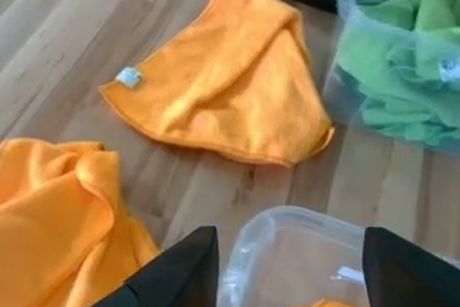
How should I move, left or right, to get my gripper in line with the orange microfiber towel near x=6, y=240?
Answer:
Left.
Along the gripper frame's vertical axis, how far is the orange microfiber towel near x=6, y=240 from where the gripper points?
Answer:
Down by 10.4 centimeters.
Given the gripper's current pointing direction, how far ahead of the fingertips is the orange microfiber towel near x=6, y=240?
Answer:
About 19.6 centimeters.
